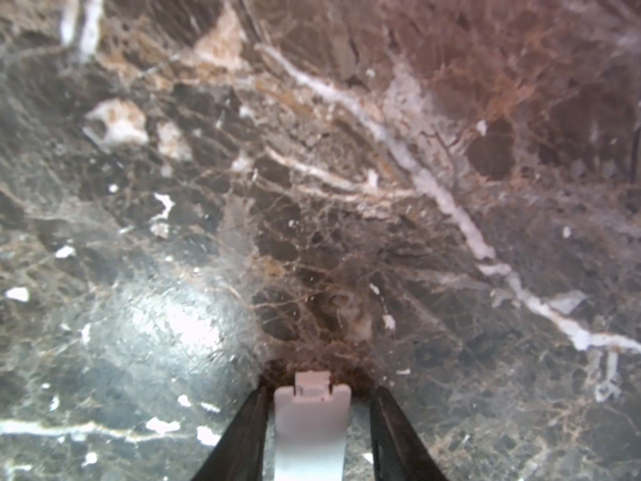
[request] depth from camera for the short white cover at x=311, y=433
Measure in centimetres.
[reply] It's roughly 8.8 centimetres from the lens.
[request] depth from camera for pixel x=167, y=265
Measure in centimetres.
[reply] It's roughly 8.4 centimetres from the lens.
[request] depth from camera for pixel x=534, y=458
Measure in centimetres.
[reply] It's roughly 11.0 centimetres from the lens.
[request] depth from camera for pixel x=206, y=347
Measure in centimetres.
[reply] It's roughly 9.0 centimetres from the lens.
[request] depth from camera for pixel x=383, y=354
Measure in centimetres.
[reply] It's roughly 9.6 centimetres from the lens.
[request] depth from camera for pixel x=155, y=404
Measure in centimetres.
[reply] It's roughly 9.2 centimetres from the lens.
